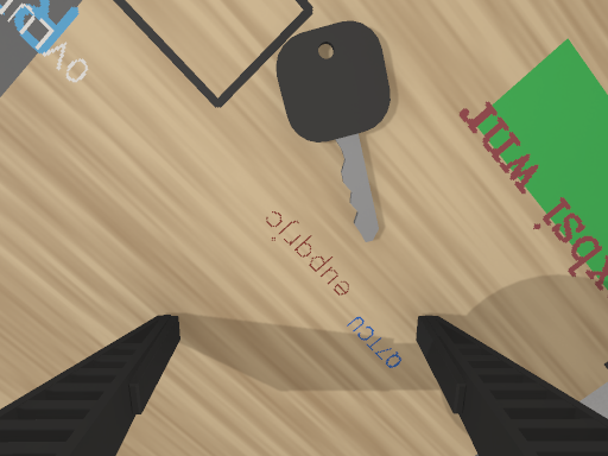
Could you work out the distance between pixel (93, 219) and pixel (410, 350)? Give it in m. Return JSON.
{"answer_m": 0.103}

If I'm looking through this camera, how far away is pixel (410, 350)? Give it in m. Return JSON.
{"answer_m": 0.130}

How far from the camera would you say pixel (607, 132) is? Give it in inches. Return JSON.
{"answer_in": 4.4}

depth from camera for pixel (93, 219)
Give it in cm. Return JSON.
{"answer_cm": 11.7}

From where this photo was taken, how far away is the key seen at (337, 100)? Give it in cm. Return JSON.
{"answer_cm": 10.7}

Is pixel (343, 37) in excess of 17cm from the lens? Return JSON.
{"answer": false}

